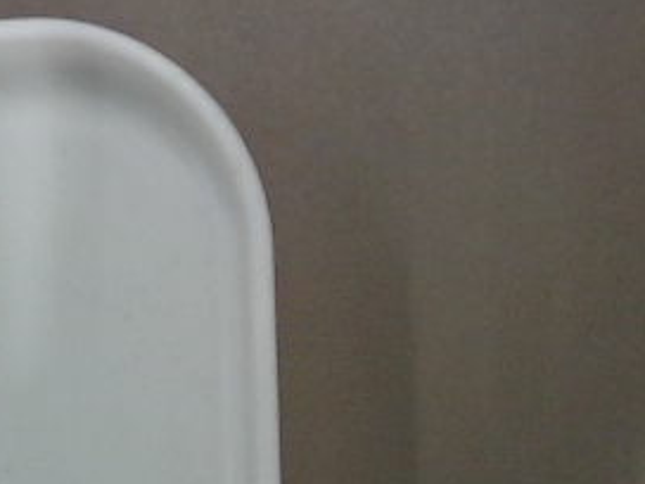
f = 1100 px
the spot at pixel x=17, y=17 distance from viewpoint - 16.9 cm
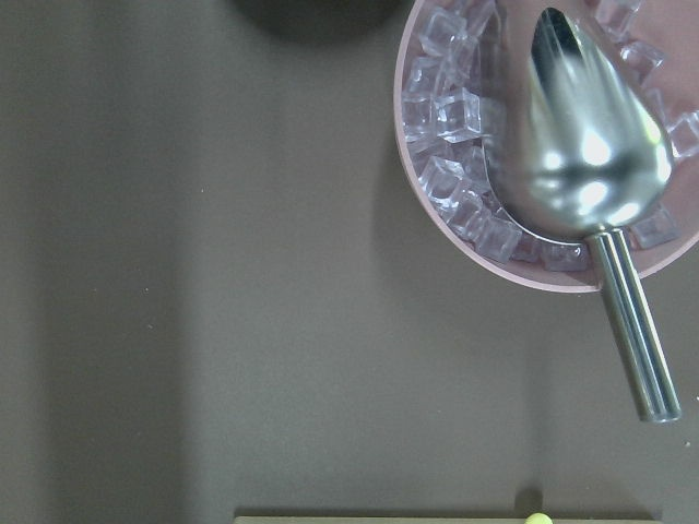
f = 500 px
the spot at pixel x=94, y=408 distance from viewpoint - 33.8 cm
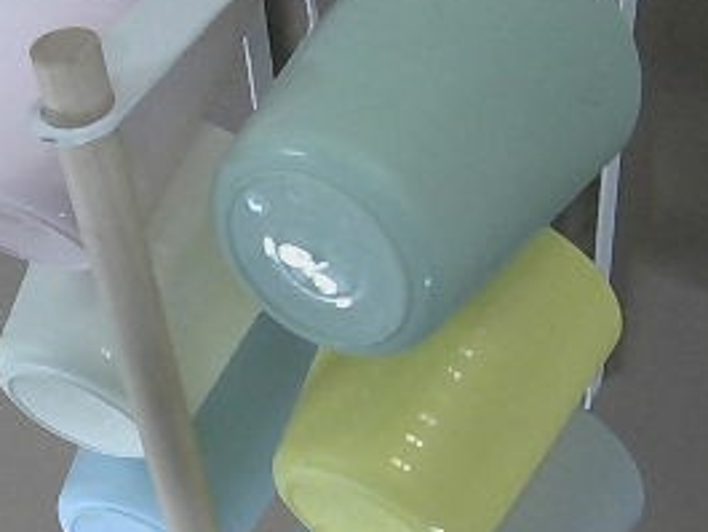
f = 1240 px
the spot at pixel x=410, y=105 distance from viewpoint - 24.6 cm
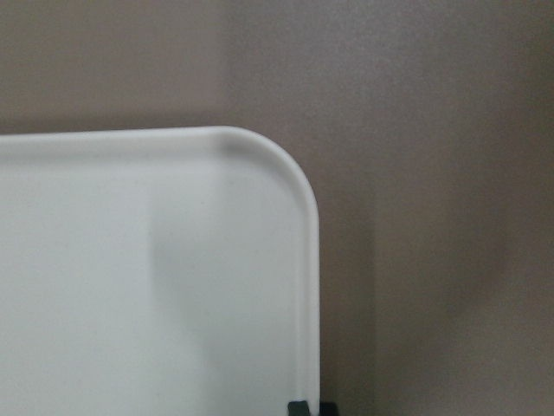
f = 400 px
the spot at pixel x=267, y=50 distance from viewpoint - 14.9 cm
